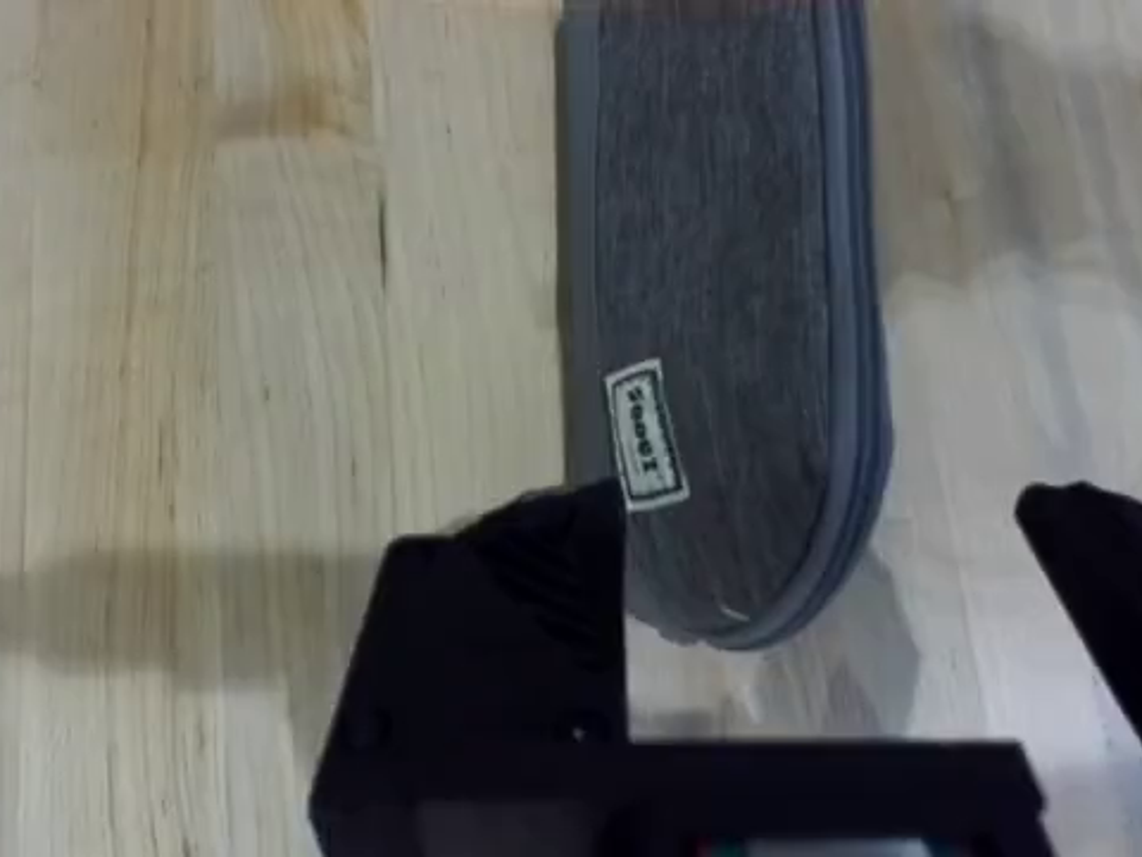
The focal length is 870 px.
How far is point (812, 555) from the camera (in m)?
0.19
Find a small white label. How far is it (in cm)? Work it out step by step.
Position in the image: (645, 439)
Opposite edges: (627, 367), (659, 508)
Size in pixels = √((659 − 627)² + (508 − 367)²) = 145 px
Physical size ≈ 3.8 cm
Distance = focal length × physical size ÷ size in pixels = 870 × 3.8 ÷ 145 = 22.8 cm
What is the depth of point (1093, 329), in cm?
33.6
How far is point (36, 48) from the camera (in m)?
0.24
